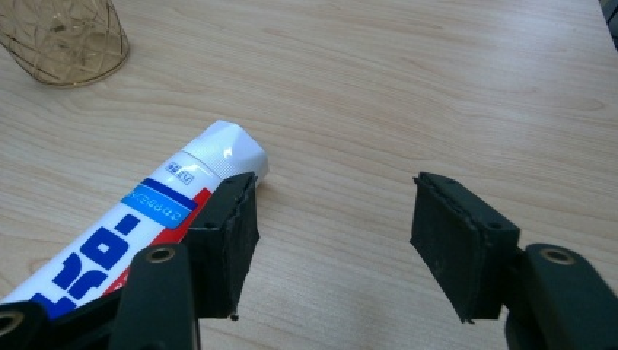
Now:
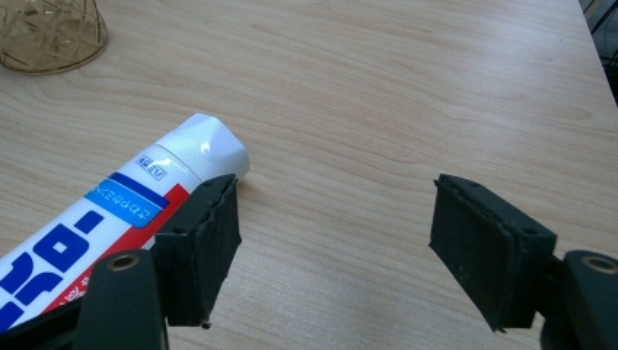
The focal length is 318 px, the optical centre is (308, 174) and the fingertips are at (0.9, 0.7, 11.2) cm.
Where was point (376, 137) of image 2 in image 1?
[388, 136]
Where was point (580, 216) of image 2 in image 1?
[593, 208]
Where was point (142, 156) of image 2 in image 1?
[171, 163]
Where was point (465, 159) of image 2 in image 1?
[477, 155]
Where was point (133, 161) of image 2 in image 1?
[163, 167]
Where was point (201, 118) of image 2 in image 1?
[223, 125]
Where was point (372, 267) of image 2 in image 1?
[387, 261]
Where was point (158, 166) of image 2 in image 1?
[186, 172]
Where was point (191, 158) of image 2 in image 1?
[216, 162]
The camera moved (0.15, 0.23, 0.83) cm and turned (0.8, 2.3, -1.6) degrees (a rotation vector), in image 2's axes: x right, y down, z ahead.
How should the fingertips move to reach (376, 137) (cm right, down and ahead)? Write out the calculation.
Match in image 1: (388, 136)
Lens distortion: small
With the camera's turn undone = (388, 136) rotated by (-0.8, -2.3, 1.6) degrees = (375, 143)
Disparity in y = 143 - 137 = 6 px, too small to triangulate
Estimated depth ≈ 19.1 cm
Right of the camera = (x - centre x) × depth / focal length = (376 - 308) × 19.1 / 318 = 4.1 cm
Down from the camera = (y - centre y) × depth / focal length = (137 - 174) × 19.1 / 318 = -2.2 cm
Offset = (right, down, depth) - fingertips = (4.1, -2.2, 19.1) - (0.9, 0.7, 11.2) = (3.2, -2.9, 7.9) cm
Between the fingers? no
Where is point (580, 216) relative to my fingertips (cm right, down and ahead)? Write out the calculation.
Match in image 1: (593, 208)
Lens distortion: small
With the camera's turn undone = (593, 208) rotated by (-0.8, -2.3, 1.6) degrees = (570, 219)
Disparity in x = 570 - 580 = -10 px
Pixels from centre = 570 - 308 = 262 px
Depth = (focal length × move right - pixels from centre × move ahead) / disparity = (318 × 0.15 - 262 × 0.83) / (-10) = (47.7 - 217.46) / (-10) = -169.76 / (-10) = 17.0 cm
Right of the camera ≈ 14.7 cm
Down from the camera ≈ 2.3 cm
Offset = (right, down, depth) - fingertips = (14.7, 2.3, 17.0) - (0.9, 0.7, 11.2) = (13.8, 1.6, 5.8) cm
Between the fingers? no
